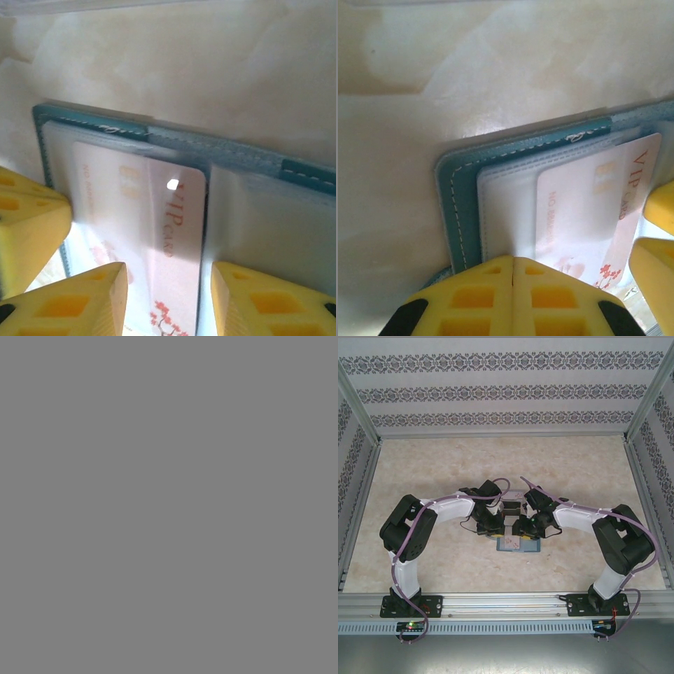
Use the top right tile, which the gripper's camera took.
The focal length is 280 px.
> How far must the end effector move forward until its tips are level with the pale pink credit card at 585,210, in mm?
About 13 millimetres, forward only.
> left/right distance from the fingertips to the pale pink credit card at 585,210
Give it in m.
Something like 0.026 metres right.
